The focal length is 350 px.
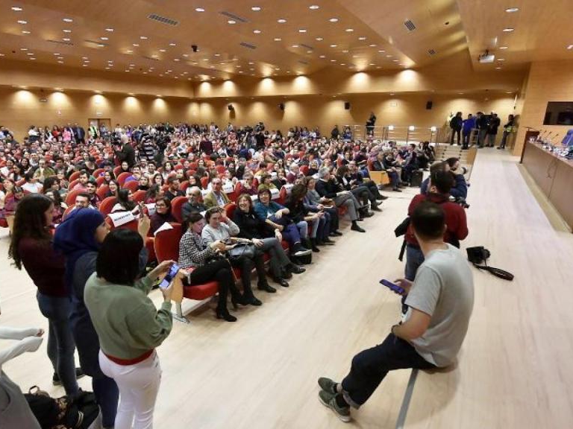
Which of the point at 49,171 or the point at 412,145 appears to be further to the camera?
the point at 412,145

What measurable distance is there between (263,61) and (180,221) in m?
15.5

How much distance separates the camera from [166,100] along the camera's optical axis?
27383 mm

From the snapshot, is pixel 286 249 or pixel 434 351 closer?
pixel 434 351

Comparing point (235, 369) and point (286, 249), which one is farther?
point (286, 249)

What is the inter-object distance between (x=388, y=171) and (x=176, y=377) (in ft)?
28.0

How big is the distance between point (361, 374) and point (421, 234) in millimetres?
939

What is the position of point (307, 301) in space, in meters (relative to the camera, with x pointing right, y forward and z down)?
(0.22, 4.05, 0.99)

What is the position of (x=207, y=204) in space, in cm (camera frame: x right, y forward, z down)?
(-123, 532, -15)

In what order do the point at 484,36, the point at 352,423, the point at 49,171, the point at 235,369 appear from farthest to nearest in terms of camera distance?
the point at 484,36, the point at 49,171, the point at 235,369, the point at 352,423

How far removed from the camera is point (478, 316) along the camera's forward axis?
350 centimetres

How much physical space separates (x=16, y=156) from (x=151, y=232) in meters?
9.71

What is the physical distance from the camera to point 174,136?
1939cm

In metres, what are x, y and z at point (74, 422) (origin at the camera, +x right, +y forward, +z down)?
(-1.25, 2.01, 1.23)

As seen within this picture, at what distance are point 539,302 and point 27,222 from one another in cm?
457

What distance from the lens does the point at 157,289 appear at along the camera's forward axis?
4217 millimetres

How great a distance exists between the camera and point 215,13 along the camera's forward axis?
9.41m

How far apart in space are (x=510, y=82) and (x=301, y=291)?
18.5 meters

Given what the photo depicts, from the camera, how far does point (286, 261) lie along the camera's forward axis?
4521mm

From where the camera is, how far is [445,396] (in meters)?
2.28

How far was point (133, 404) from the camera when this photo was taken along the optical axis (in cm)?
180

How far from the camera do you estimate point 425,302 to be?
186 centimetres

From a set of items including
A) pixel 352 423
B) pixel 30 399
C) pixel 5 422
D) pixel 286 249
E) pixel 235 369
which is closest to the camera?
pixel 5 422
